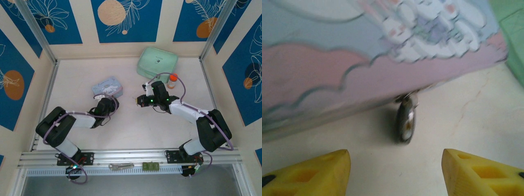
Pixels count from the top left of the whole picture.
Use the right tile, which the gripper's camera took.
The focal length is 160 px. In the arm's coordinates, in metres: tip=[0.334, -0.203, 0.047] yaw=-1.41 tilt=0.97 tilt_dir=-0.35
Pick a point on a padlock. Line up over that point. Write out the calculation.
Padlock: pixel (406, 121)
Where the gripper would land: (371, 157)
Gap right in the picture ≈ 0.009 m
Gap up in the picture ≈ 0.023 m
Picture right, in the arm's axes = (cos(yaw), sin(yaw)) = (cos(-1.41), sin(-1.41)) = (0.160, -0.987)
Picture up, in the arm's axes = (-sin(yaw), cos(yaw)) = (0.987, 0.160)
Move = gap right · picture right + gap up · picture up = 0.009 · (0.160, -0.987) + 0.023 · (0.987, 0.160) = (0.024, -0.005) m
Target = tip + move = (0.334, -0.203) + (0.024, -0.005) = (0.358, -0.208) m
Distance to move = √(0.024² + (-0.005)²) = 0.025 m
Lined up already (within 0.02 m)? 0.025 ≥ 0.02, so no
